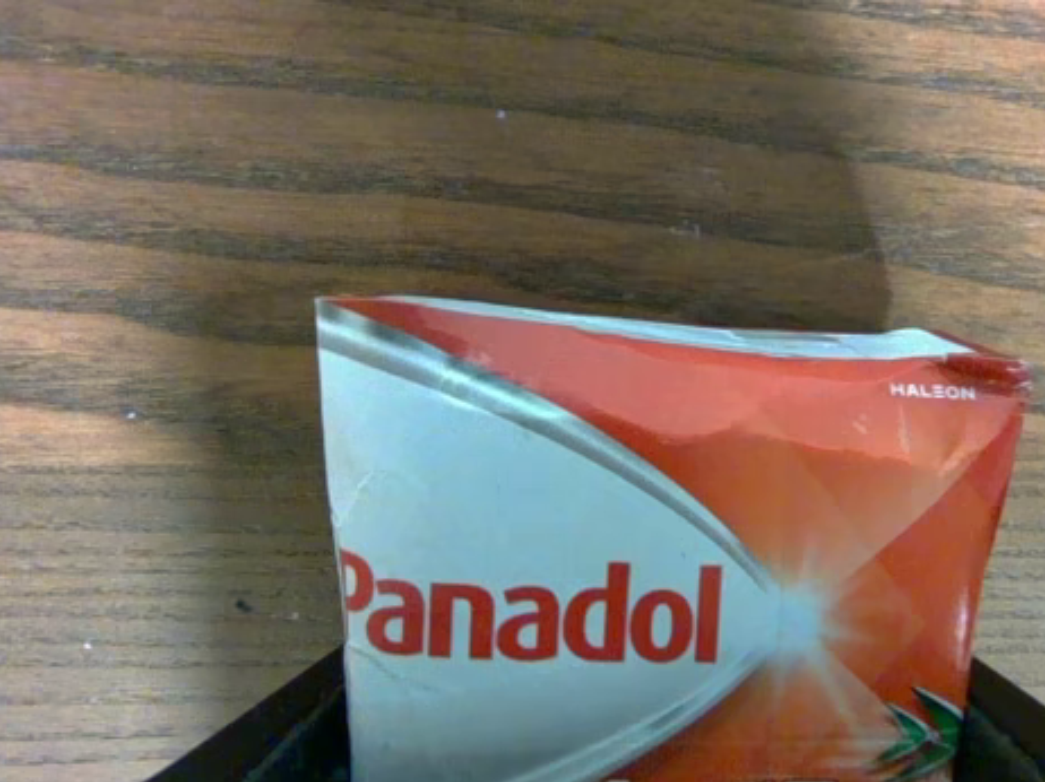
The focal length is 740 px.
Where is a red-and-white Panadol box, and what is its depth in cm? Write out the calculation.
Position in the image: (663, 511)
Edges: (338, 555), (987, 555)
Apparent span = 987 - 338 = 649 px
Physical span: about 6.1 cm
Distance = focal length * physical span / apparent span = 740 * 6.1 / 649 = 7.0 cm
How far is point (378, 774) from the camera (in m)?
0.07
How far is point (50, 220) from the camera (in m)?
0.09
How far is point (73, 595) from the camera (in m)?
0.10
